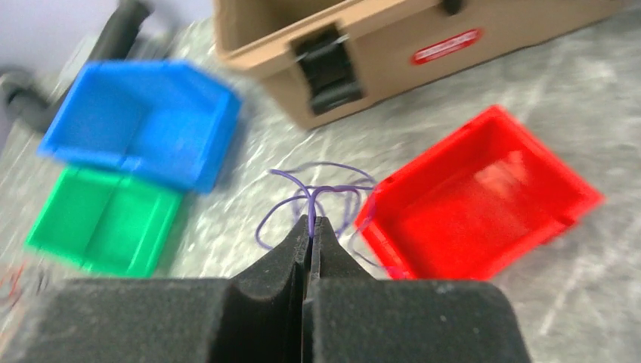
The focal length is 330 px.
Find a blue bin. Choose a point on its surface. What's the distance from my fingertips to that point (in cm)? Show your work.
Where the fingertips would meet: pixel (313, 221), depth ≈ 14.9 cm
Blue bin: pixel (145, 120), depth ≈ 56.8 cm
Ahead = object depth - fingertip depth = 56.8 - 14.9 = 41.9 cm
Right of the fingertips ≈ -30.9 cm
Down from the fingertips ≈ -12.2 cm
Total distance = √(ahead² + right² + down²) = √(41.9² + (-30.9)² + (-12.2)²) = 53.5 cm
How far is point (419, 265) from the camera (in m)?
0.350
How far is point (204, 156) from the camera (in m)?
0.429
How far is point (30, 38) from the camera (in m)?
0.670
